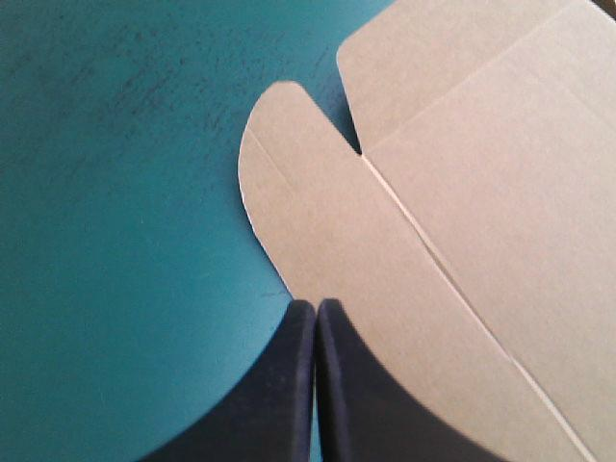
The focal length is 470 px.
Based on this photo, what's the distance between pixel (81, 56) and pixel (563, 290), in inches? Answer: Approx. 18.0 inches.
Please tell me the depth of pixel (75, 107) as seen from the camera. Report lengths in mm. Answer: Approx. 432 millimeters.
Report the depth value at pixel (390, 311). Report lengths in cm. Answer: Approx. 33.5 centimeters.
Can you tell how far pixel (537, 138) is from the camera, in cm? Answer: Approx. 38.5 centimeters.
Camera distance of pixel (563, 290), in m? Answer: Approx. 0.332 meters.
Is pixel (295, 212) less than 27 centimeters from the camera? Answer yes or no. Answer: No.
